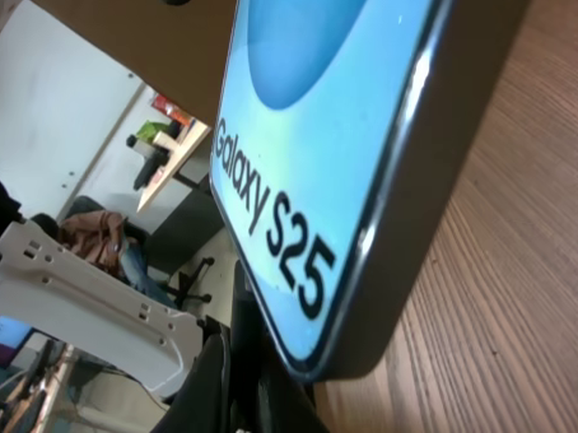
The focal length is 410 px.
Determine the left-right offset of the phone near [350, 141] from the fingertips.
Right 11 mm
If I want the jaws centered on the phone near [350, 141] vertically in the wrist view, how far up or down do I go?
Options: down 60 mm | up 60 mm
up 60 mm
